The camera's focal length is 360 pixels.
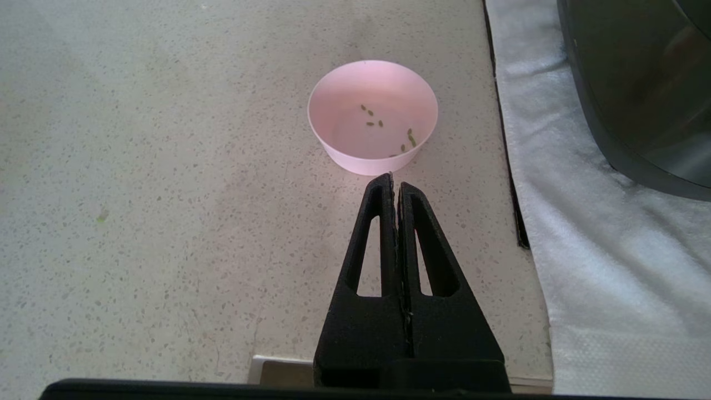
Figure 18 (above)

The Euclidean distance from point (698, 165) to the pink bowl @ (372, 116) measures 26 cm.
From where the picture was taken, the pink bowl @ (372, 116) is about 37 cm away.
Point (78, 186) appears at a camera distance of 34 cm.
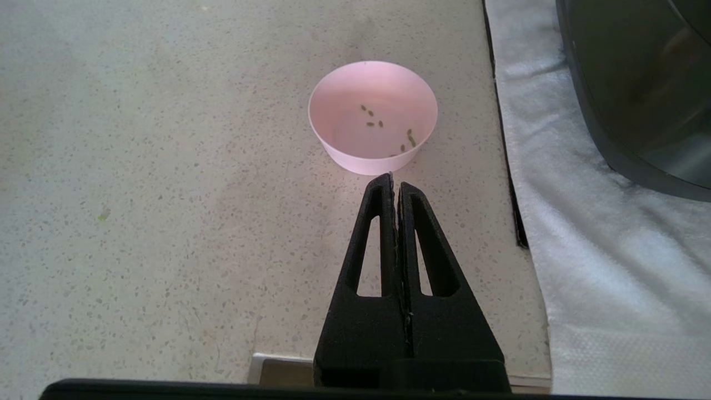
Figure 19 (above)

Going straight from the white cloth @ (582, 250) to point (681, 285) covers 7 cm.
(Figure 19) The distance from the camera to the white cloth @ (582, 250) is 30 cm.
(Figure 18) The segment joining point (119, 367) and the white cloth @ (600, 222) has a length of 40 cm.
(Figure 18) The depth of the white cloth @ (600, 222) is 31 cm.
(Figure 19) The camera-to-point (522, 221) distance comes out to 31 cm.
